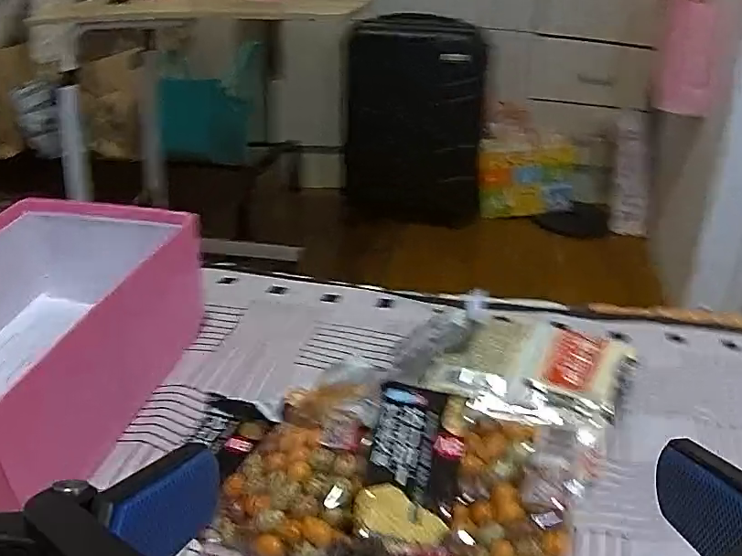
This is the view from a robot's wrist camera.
Which is the narrower of the two in the real world, the black suitcase located at 417,70 or the black cracker packet located at 417,454?
Answer: black cracker packet
relative to the black cracker packet located at 417,454, is the black suitcase located at 417,70 down or up in the photo
Answer: up
To reach where the black cracker packet located at 417,454 sits, must the black suitcase located at 417,70 move closer to the camera or farther from the camera?
Answer: closer
